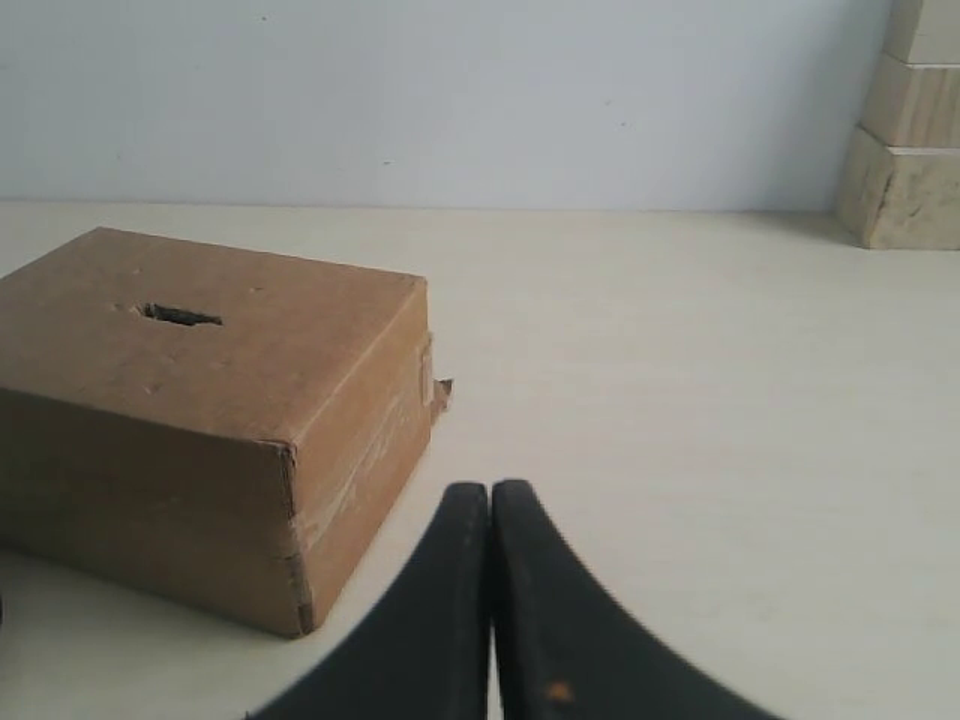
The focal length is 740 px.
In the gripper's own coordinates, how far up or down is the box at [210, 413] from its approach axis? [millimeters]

46 millimeters down

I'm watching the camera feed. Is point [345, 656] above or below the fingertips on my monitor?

below

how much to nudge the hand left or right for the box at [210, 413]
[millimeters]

95 millimeters to the left

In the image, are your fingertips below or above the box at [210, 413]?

below

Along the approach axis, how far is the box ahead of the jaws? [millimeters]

138 millimeters

